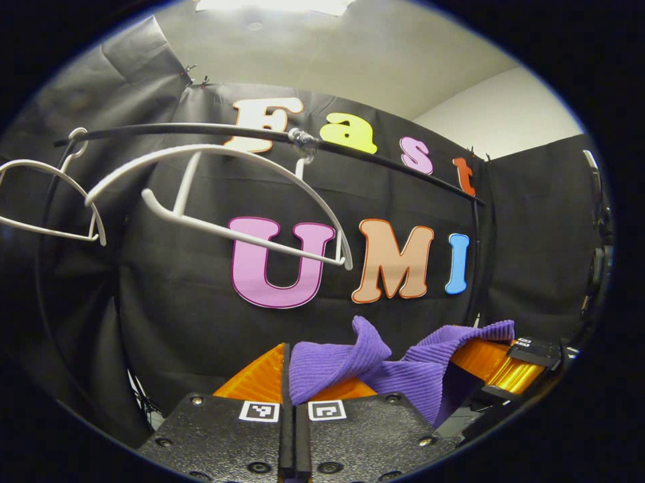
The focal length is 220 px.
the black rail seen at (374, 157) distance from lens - 30.1 cm.
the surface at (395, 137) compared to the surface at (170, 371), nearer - The surface at (170, 371).
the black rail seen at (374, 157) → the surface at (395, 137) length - 65.7 cm.
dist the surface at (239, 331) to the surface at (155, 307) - 25.1 cm.
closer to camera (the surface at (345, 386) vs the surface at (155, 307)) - The surface at (345, 386).
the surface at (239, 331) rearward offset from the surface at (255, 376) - 42.7 cm.
